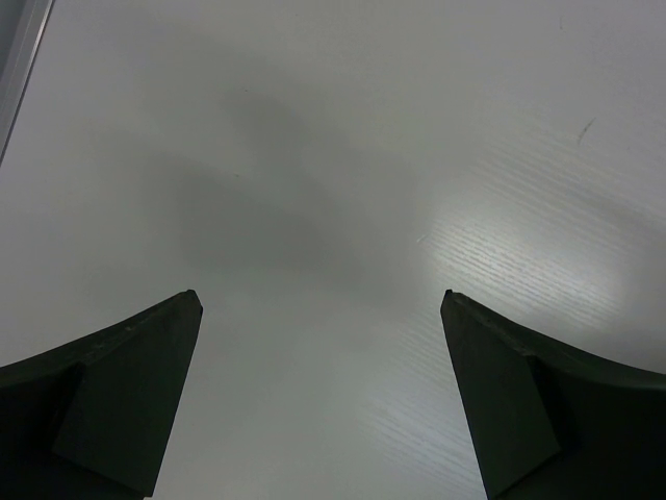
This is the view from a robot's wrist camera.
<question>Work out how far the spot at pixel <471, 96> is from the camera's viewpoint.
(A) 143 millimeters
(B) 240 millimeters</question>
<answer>B</answer>
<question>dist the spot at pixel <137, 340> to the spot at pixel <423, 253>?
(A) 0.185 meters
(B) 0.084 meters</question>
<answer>A</answer>
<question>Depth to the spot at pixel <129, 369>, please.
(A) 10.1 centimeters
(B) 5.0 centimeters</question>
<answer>A</answer>
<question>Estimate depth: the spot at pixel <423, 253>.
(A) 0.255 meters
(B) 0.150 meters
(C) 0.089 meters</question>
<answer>A</answer>
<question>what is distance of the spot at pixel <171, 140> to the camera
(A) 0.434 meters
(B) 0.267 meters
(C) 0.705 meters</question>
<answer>B</answer>
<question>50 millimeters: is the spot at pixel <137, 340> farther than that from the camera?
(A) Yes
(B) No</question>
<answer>A</answer>
